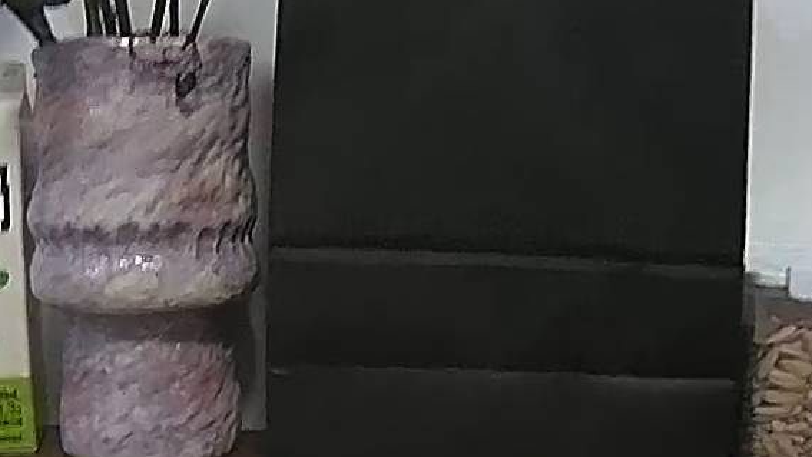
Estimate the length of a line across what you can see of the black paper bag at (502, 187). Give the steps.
True span ≈ 25.5 cm
Edge pixels: (269, 183), (748, 193)
Span in the image = √((748 − 269)² + (193 − 183)²) = 479 px
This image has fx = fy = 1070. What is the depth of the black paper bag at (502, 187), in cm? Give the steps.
Distance from the camera = focal length × true span ÷ span in the image = 1070 × 25.5 ÷ 479 = 57.0 cm
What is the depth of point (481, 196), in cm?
56.0
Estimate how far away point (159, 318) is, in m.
0.573
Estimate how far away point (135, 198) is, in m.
0.541
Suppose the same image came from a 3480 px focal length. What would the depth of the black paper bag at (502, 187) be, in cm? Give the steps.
Distance from the camera = focal length × true span ÷ span in the image = 3480 × 25.5 ÷ 479 = 185.3 cm
